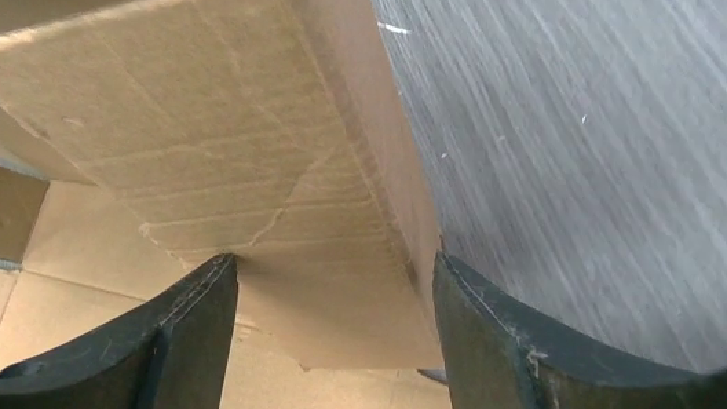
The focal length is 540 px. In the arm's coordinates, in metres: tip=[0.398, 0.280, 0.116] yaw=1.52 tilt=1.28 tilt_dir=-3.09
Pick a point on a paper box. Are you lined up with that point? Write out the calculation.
Paper box: at (167, 18)
Where the gripper would land if lowered vertically: (330, 262)
Gap right in the image ≈ 0.001 m
Gap up in the image ≈ 0.016 m
Image right, in the arm's axes = (cos(yaw), sin(yaw)) = (cos(1.52), sin(1.52)) = (0.051, 0.999)
Image up, in the arm's axes = (-sin(yaw), cos(yaw)) = (-0.999, 0.051)
Move = gap right × image right + gap up × image up = 0.001 × (0.051, 0.999) + 0.016 × (-0.999, 0.051) = (-0.016, 0.002) m
Target = tip + move = (0.398, 0.280) + (-0.016, 0.002) = (0.382, 0.282) m
Distance to move = √((-0.016)² + 0.002²) = 0.016 m
Lined up (within 0.02 m)? 0.016 < 0.02, so yes
